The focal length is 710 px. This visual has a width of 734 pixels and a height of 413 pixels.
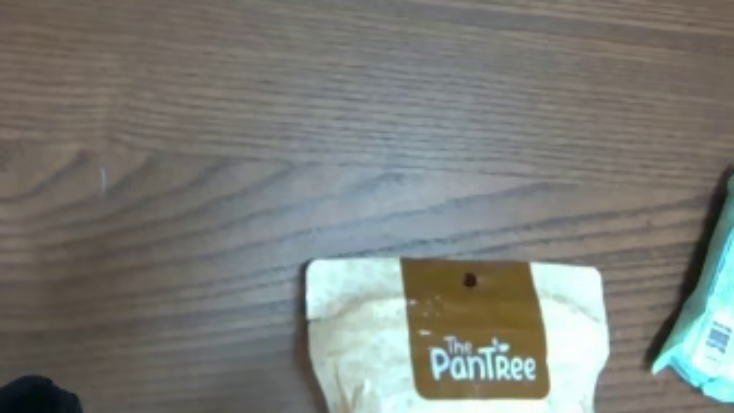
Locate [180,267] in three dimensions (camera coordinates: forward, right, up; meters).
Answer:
(0.332, -0.085, -0.027)

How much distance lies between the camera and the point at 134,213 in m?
0.331

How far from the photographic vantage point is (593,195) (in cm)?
37.2

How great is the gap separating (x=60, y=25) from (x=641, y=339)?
1.074ft

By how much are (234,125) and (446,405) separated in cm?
16.2

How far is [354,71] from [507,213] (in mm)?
107

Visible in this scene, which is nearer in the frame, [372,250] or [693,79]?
[372,250]

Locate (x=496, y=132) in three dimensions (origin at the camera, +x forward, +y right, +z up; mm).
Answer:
(367, 68, 39)

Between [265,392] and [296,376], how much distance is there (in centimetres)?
1.5

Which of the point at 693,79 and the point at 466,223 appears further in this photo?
the point at 693,79

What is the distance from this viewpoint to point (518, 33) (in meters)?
0.377

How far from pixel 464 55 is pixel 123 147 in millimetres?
175

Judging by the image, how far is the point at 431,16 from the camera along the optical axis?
37.0cm

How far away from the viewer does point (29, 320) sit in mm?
318

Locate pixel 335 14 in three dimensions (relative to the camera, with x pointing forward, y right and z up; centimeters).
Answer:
(36.0, -1.6, 9.9)

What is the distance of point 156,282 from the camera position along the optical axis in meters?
0.329

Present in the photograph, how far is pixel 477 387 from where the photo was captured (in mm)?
313

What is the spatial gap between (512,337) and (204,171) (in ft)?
0.534

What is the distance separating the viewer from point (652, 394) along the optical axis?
364 millimetres

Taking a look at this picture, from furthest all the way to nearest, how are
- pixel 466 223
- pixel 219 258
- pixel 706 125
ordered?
pixel 706 125, pixel 466 223, pixel 219 258

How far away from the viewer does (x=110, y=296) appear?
1.066 ft

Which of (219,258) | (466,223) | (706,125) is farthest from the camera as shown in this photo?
(706,125)
